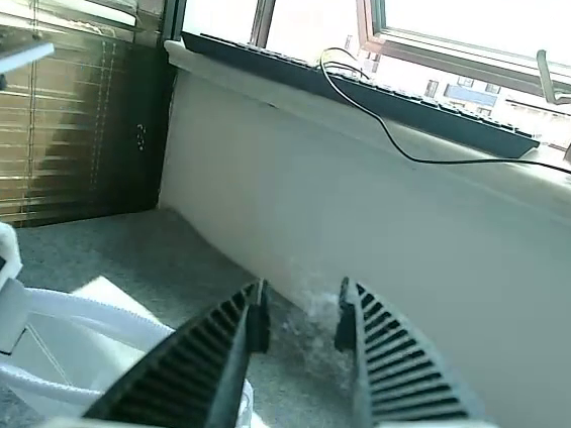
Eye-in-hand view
real distance the surface at (479, 31) to the surface at (167, 291) ... 698 mm.
the surface at (302, 98) z-depth ... 496 mm.
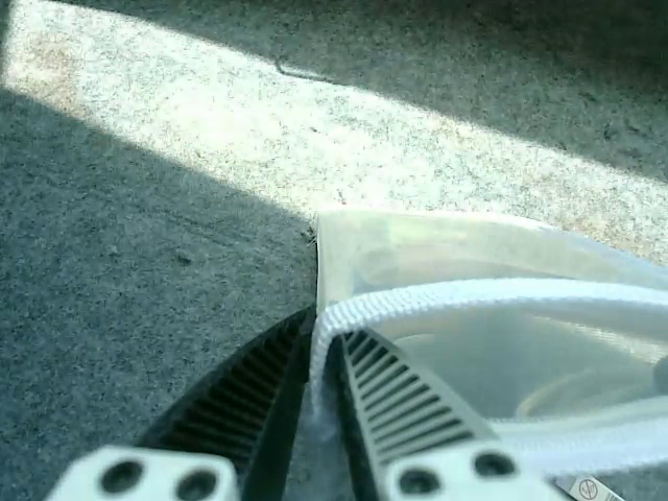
real distance the surface at (81, 321) to the surface at (325, 238) ... 160 mm.
the surface at (325, 238) z-depth ... 305 mm.
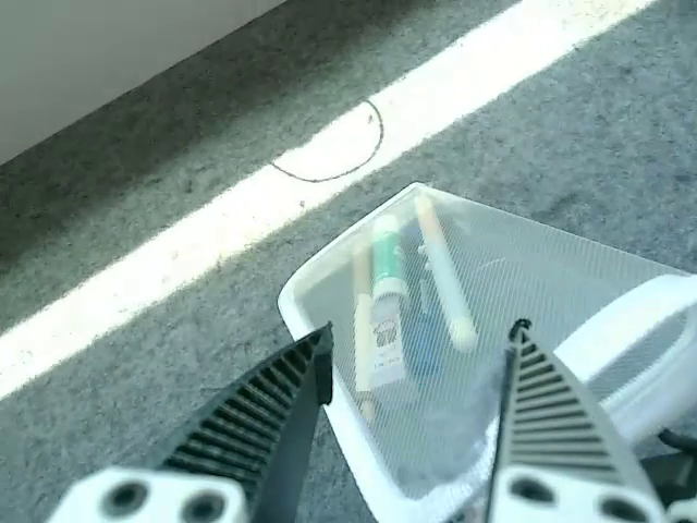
real distance the surface at (321, 351) to the surface at (607, 144) ... 301 mm.
the surface at (315, 172) z-depth ... 366 mm.
